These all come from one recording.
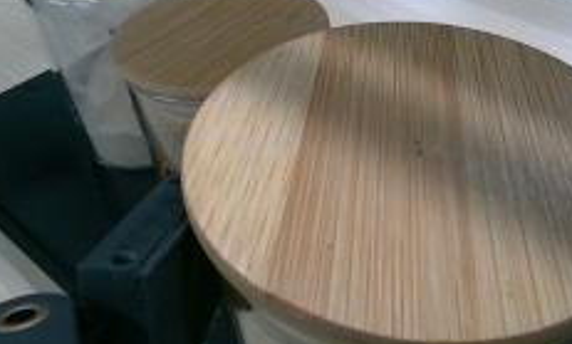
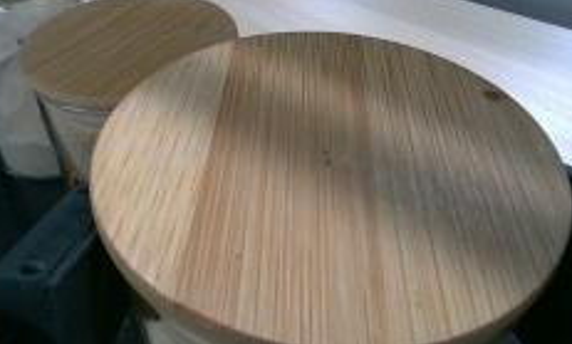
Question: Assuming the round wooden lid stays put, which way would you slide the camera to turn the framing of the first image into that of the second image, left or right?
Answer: right

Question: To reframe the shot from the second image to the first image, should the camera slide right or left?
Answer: left

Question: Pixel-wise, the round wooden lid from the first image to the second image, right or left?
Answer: left

